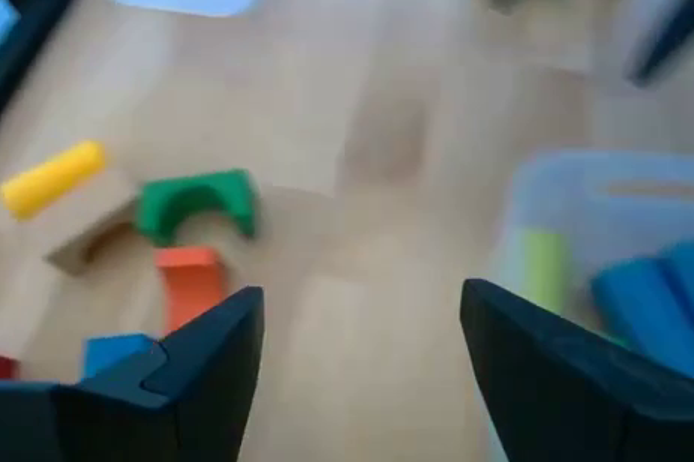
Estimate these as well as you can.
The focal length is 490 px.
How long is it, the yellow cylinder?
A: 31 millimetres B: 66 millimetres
B: 66 millimetres
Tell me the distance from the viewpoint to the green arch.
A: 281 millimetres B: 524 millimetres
A: 281 millimetres
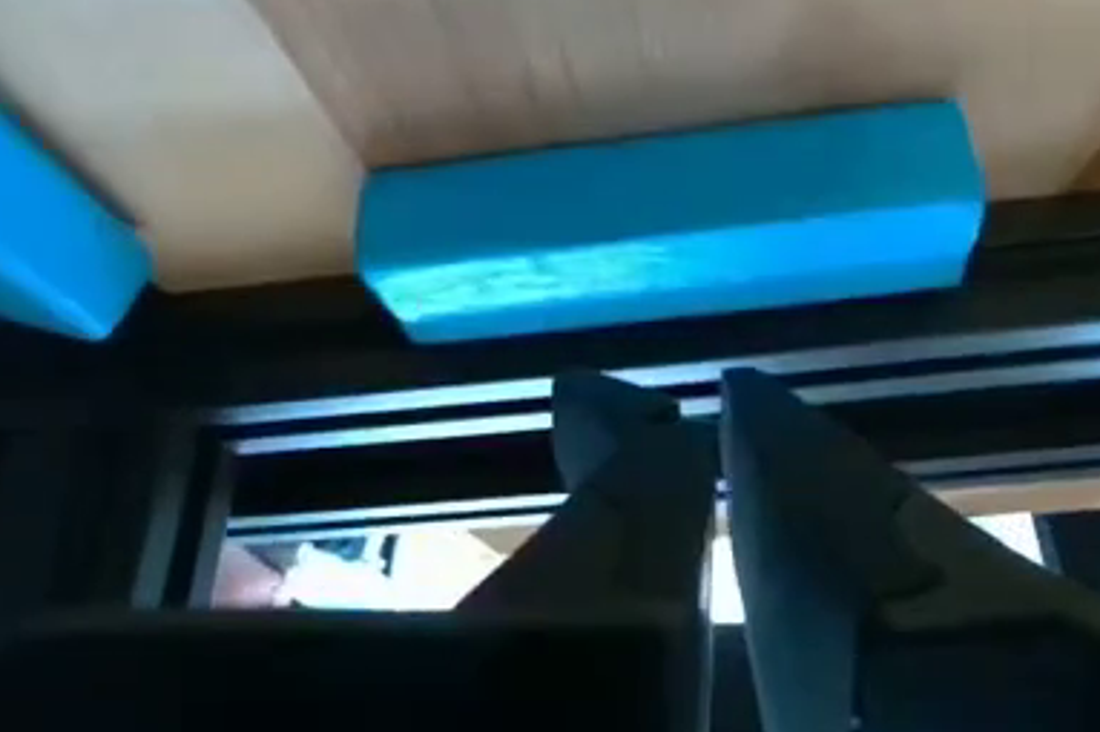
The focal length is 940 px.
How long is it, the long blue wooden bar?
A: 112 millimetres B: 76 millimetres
B: 76 millimetres
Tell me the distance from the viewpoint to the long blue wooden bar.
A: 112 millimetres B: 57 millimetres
A: 112 millimetres
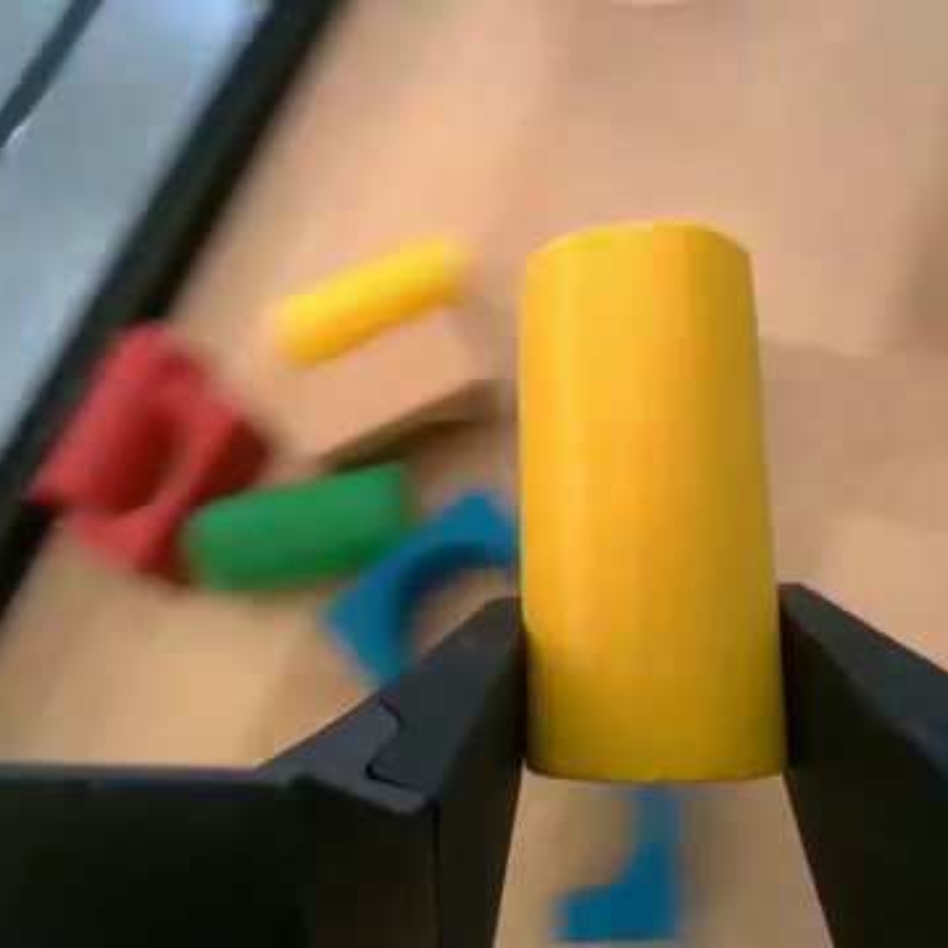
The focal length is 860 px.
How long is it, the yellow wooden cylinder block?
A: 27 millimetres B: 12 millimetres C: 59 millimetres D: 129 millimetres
C: 59 millimetres
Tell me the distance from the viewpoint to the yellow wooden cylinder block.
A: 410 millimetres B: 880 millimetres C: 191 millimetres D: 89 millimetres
D: 89 millimetres
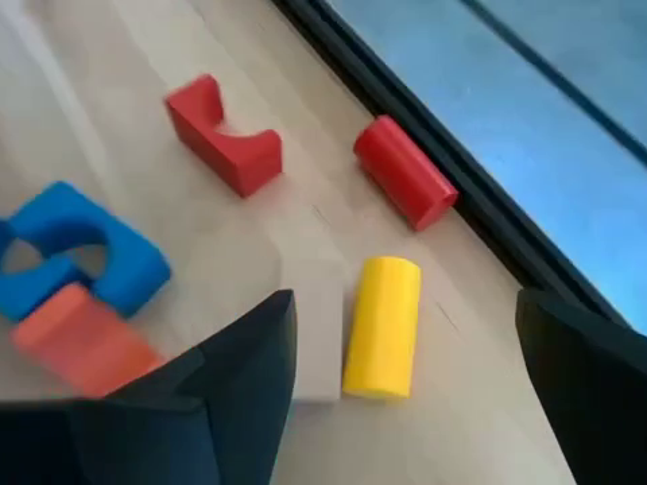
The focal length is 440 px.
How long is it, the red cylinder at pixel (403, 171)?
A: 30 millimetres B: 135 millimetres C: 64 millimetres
C: 64 millimetres
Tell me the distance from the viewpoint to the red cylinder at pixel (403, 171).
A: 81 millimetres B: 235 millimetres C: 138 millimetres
B: 235 millimetres
